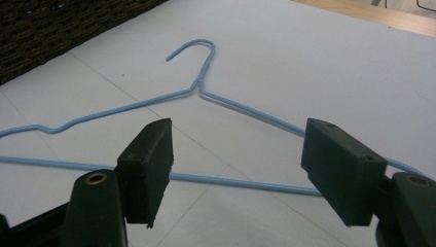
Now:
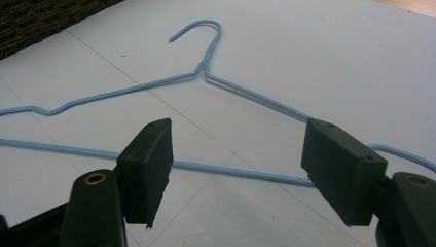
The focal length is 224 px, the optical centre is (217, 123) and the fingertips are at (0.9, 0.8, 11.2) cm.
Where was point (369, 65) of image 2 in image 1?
[354, 78]
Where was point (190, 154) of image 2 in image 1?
[187, 167]
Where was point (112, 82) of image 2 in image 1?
[113, 100]
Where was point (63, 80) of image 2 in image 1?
[66, 100]
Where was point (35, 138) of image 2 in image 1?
[40, 155]
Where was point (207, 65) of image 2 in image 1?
[202, 82]
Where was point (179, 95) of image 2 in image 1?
[176, 111]
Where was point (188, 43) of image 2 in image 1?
[184, 62]
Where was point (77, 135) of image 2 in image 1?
[80, 151]
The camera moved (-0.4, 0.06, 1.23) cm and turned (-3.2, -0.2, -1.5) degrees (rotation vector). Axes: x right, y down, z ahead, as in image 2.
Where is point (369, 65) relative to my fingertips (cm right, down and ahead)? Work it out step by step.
Same point in image 1: (354, 78)
Lens distortion: small
Without the rotation = (354, 78) rotated by (3.2, 0.2, 1.5) degrees = (358, 68)
Disparity in x = 358 − 369 = -11 px
Pixels from centre = 358 − 217 = 141 px
Depth = (focal length × move right − pixels from centre × move ahead) ÷ disparity = (224 × (-0.4) − 141 × 1.23) ÷ (-11) = (-89.6 − 173.43) ÷ (-11) = -263.03 ÷ (-11) = 23.9 cm
Right of the camera ≈ 16.5 cm
Down from the camera ≈ -6.3 cm
From the fingertips = (right, down, depth) − fingertips = (16.5, -6.3, 23.9) − (0.9, 0.8, 11.2) = (15.6, -7.1, 12.7) cm
Would the fingertips close on that exact spot? no
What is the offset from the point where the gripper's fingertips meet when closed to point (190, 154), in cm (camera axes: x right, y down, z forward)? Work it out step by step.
Same point in image 1: (187, 167)
Lens distortion: small
Without the rotation = (187, 167) rotated by (3.2, 0.2, 1.5) degrees = (187, 153)
Disparity in x = 187 − 190 = -3 px, too small to triangulate
Depth ≈ 18.1 cm
Right of the camera = (x − centre x) × depth ÷ focal length = (190 − 217) × 18.1 ÷ 224 = -2.2 cm
Down from the camera = (y − centre y) × depth ÷ focal length = (154 − 123) × 18.1 ÷ 224 = 2.5 cm
From the fingertips = (right, down, depth) − fingertips = (-2.2, 2.5, 18.1) − (0.9, 0.8, 11.2) = (-3.1, 1.7, 6.9) cm
Would the fingertips close on that exact spot? no
